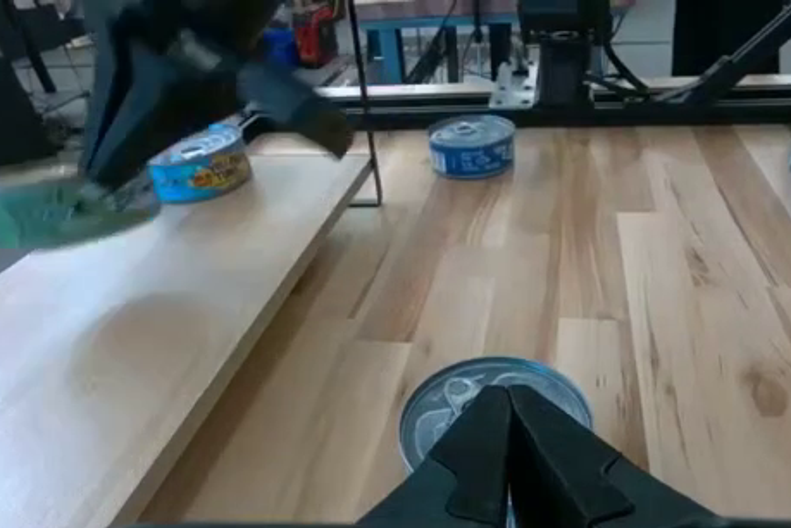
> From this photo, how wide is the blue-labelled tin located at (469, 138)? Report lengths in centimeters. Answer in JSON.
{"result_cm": 7.8}
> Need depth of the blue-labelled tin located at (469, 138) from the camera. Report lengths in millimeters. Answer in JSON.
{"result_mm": 526}
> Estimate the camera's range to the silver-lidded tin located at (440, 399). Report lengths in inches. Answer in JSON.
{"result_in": 10.2}
